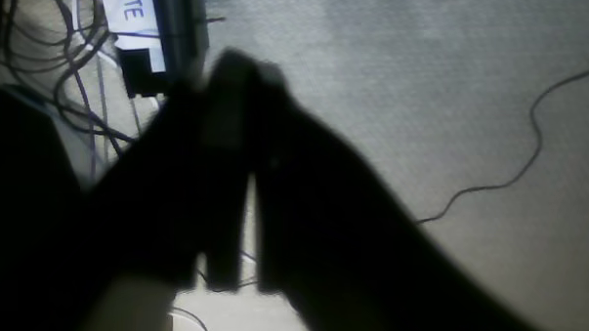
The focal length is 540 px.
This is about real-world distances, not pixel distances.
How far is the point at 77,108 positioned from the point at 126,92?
8.3 cm

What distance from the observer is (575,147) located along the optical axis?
0.878 metres

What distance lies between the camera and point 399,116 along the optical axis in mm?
816

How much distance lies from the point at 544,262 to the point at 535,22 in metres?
0.505

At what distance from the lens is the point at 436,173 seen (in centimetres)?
89.4

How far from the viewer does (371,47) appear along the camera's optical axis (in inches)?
29.03

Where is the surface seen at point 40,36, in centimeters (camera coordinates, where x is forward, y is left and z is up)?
(68.5, 34.6, 17.5)

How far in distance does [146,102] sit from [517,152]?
0.577 m

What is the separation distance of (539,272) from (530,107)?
1.302ft

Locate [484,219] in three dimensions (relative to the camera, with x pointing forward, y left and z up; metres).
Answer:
(0.970, -0.321, -0.090)

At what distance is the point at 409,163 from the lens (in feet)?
2.881

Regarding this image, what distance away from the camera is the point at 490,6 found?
712mm

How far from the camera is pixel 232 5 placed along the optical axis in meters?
0.680

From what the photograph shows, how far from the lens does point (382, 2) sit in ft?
2.283

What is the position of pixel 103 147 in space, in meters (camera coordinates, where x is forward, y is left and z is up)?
(0.815, 0.303, 0.027)

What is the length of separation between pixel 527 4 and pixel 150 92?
0.507m

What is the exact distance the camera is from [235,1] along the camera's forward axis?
67.8cm
